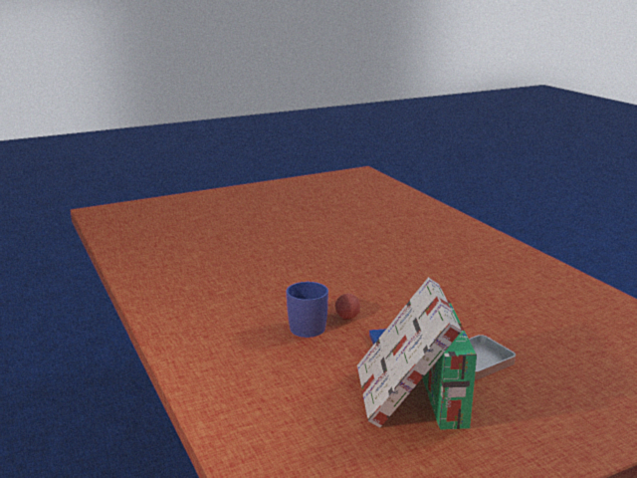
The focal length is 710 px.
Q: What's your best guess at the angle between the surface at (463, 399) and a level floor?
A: 90°
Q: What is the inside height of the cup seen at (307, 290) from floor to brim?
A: 0.056m
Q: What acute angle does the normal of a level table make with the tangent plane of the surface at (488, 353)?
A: 89°
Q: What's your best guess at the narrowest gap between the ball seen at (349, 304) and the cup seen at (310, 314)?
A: 0.022m
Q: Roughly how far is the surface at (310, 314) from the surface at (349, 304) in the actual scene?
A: 0.079m
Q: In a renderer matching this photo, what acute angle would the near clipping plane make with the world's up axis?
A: 22°
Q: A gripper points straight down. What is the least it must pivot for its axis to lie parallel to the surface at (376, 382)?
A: 35°
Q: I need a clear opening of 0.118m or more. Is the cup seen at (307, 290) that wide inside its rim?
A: Nope
